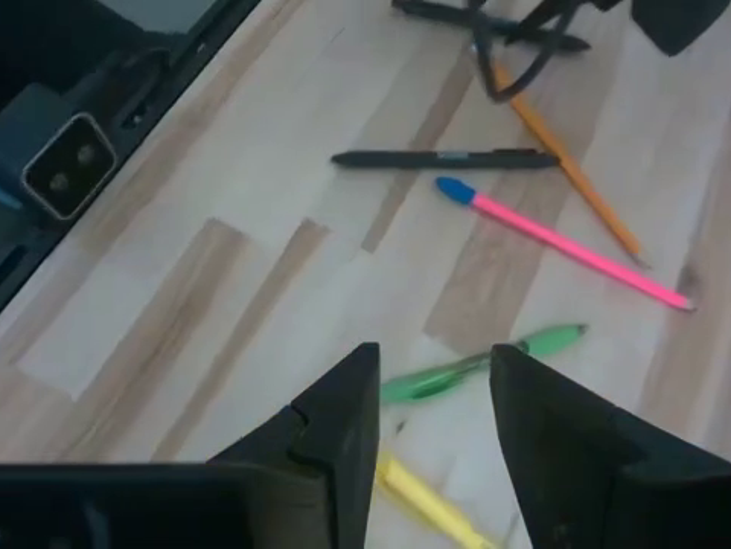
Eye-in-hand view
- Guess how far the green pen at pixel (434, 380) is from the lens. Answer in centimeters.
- 25.7 centimeters
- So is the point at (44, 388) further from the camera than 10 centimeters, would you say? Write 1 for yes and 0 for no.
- 1
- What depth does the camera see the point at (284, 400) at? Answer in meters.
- 0.252 meters
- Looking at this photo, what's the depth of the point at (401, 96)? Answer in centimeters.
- 31.2 centimeters
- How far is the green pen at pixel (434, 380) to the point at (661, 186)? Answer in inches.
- 8.3 inches
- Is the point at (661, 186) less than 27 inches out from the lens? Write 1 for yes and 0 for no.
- 1
